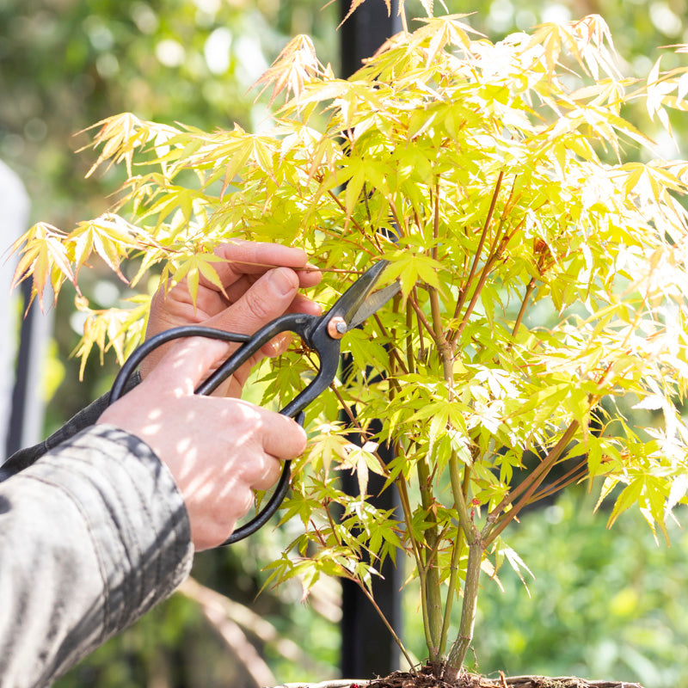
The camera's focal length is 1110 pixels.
the black scissor handle at (218,378) grip opening - 11 cm.
depth at the scissors - 63 cm.
farther from camera (the black scissor handle at (218,378) vs the jacket cuff at (111,534)) - The black scissor handle.
camera range to the plant branch at (479,249) - 62 cm.
